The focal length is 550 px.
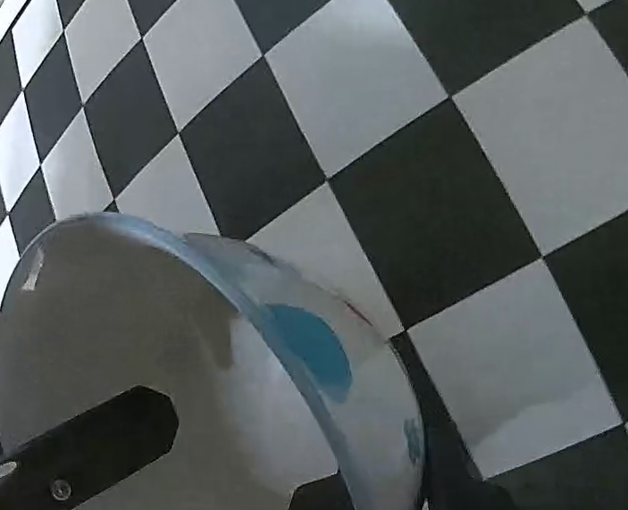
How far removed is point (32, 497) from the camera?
0.339ft

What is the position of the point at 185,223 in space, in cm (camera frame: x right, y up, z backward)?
(-4.0, 1.0, -16.8)

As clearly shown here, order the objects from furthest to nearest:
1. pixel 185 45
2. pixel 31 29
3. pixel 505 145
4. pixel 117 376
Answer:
pixel 31 29 > pixel 185 45 > pixel 117 376 > pixel 505 145

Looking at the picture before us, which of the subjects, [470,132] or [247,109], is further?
[247,109]

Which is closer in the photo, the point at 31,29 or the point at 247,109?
the point at 247,109

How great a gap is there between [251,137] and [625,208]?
10.0cm

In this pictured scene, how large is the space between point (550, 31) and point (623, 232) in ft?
0.160

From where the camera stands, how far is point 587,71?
106 mm

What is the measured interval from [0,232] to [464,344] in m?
0.219

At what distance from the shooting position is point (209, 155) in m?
0.161

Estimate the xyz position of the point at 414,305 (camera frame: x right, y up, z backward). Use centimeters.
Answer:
(2.4, -1.2, -13.1)

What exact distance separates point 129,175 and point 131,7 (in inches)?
2.46

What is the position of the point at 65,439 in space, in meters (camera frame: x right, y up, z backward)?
(-0.056, -0.039, -0.108)

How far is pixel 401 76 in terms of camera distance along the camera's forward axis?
5.07 inches

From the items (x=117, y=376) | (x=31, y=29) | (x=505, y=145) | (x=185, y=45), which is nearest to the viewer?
(x=505, y=145)

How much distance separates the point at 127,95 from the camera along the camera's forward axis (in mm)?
181

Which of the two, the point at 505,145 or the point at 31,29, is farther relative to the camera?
the point at 31,29

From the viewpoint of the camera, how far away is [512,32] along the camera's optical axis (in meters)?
0.115

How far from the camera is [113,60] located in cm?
18.5

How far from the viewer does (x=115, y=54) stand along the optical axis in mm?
183

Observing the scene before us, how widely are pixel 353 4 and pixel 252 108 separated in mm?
41

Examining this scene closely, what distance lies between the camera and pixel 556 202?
0.367ft

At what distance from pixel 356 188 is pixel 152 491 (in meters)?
0.100
